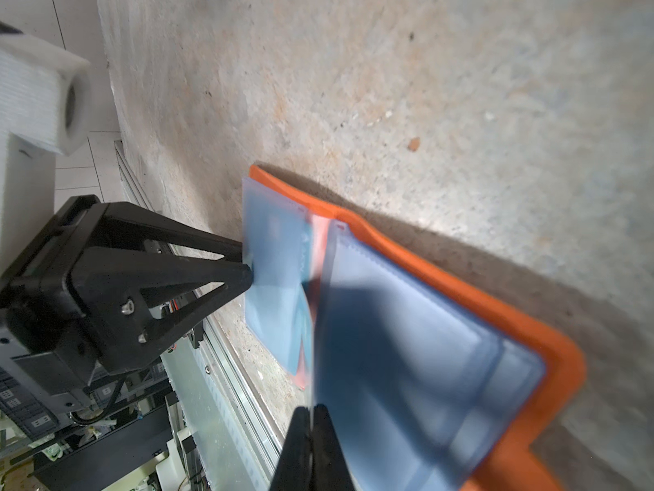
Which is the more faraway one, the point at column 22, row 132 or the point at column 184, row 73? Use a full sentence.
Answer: Depth comparison of the point at column 22, row 132 and the point at column 184, row 73: the farther is the point at column 184, row 73.
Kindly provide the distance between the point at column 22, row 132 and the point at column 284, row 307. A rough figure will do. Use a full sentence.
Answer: distance from the point at column 22, row 132 to the point at column 284, row 307 is roughly 119 millimetres
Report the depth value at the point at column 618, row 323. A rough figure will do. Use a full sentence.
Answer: From where the picture was taken, the point at column 618, row 323 is about 59 millimetres away.
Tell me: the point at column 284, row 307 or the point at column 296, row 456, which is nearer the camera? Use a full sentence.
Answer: Between the point at column 284, row 307 and the point at column 296, row 456, the one that comes first in depth is the point at column 296, row 456.
